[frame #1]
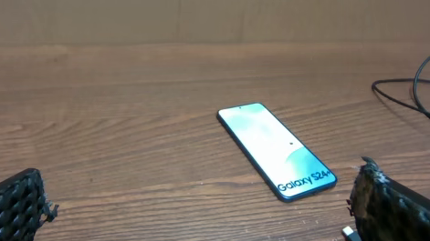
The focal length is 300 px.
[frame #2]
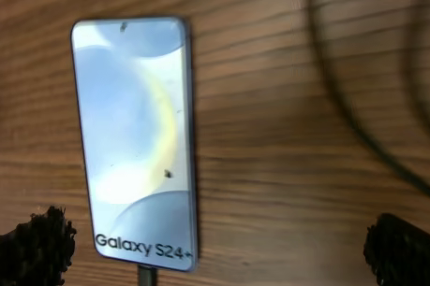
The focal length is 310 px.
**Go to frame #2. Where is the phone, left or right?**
left

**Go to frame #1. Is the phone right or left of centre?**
right

